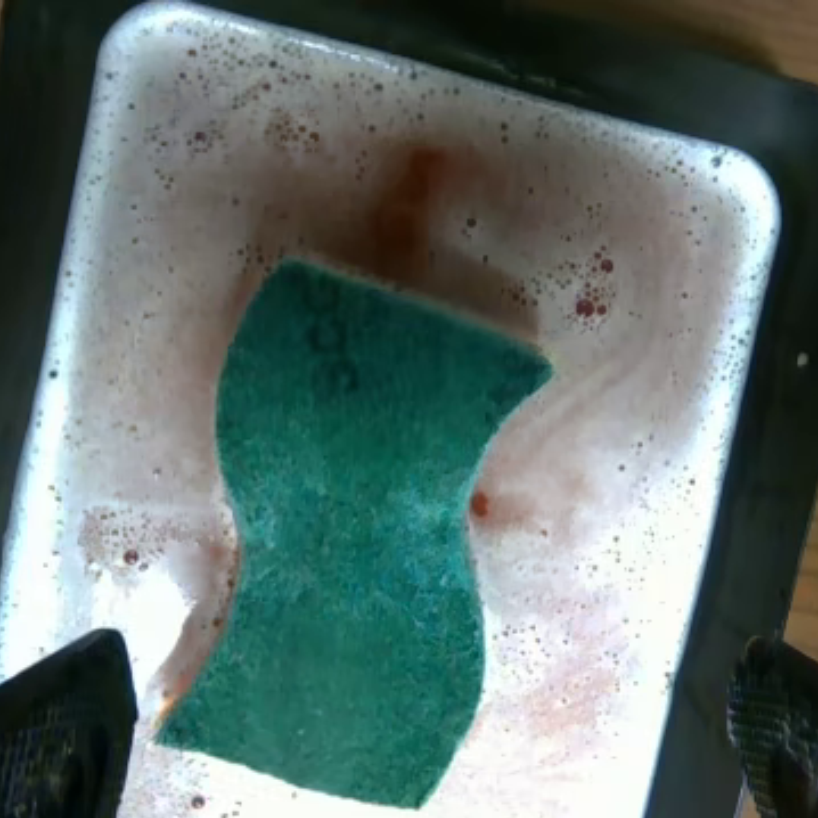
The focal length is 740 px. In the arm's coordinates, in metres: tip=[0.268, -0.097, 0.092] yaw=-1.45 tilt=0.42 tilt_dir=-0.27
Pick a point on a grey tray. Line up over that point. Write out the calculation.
Grey tray: at (810, 342)
Going straight down, the gripper lands at: (371, 529)
Error right in the image ~ 0.119 m
Error up in the image ~ 0.047 m
Image right, in the arm's axes = (cos(yaw), sin(yaw)) = (cos(-1.45), sin(-1.45)) = (0.121, -0.993)
Image up, in the arm's axes = (-sin(yaw), cos(yaw)) = (0.993, 0.121)
Move = error right * image right + error up * image up = 0.119 * (0.121, -0.993) + 0.047 * (0.993, 0.121) = (0.061, -0.112) m
New position = tip + move = (0.268, -0.097) + (0.061, -0.112) = (0.329, -0.209) m
Distance to move = sqrt(0.061**2 + (-0.112)**2) = 0.128 m
Lined up before the move (within 0.02 m)? 0.128 >= 0.02, so no
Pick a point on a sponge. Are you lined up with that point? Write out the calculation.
Sponge: at (349, 536)
Going straight down, the gripper lands at: (371, 529)
Error right in the image ~ -0.005 m
Error up in the image ~ -0.001 m
Image right, in the arm's axes = (cos(yaw), sin(yaw)) = (cos(-1.45), sin(-1.45)) = (0.121, -0.993)
Image up, in the arm's axes = (-sin(yaw), cos(yaw)) = (0.993, 0.121)
Move = error right * image right + error up * image up = -0.005 * (0.121, -0.993) + (-0.001) * (0.993, 0.121) = (-0.002, 0.005) m
New position = tip + move = (0.268, -0.097) + (-0.002, 0.005) = (0.266, -0.092) m
Distance to move = sqrt((-0.002)**2 + 0.005**2) = 0.005 m
Lined up (within 0.02 m)? 0.005 < 0.02, so yes
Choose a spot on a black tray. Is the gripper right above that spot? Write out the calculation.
Black tray: at (812, 228)
Going straight down, the gripper lands at: (371, 529)
Error right in the image ~ 0.116 m
Error up in the image ~ 0.077 m
Image right, in the arm's axes = (cos(yaw), sin(yaw)) = (cos(-1.45), sin(-1.45)) = (0.121, -0.993)
Image up, in the arm's axes = (-sin(yaw), cos(yaw)) = (0.993, 0.121)
Move = error right * image right + error up * image up = 0.116 * (0.121, -0.993) + 0.077 * (0.993, 0.121) = (0.090, -0.106) m
New position = tip + move = (0.268, -0.097) + (0.090, -0.106) = (0.358, -0.203) m
Distance to move = sqrt(0.090**2 + (-0.106)**2) = 0.139 m
Lined up (within 0.02 m)? 0.139 >= 0.02, so no
